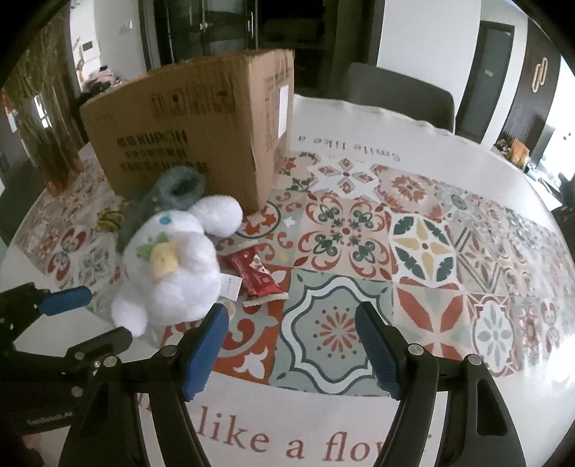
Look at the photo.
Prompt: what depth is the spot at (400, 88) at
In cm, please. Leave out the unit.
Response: 45.1

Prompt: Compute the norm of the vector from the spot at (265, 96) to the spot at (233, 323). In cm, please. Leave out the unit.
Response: 18.3

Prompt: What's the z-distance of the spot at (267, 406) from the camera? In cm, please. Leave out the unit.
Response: 12.6

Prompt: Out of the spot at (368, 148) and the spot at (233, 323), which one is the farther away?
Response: spot at (368, 148)

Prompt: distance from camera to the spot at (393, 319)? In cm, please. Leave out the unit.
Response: 16.4

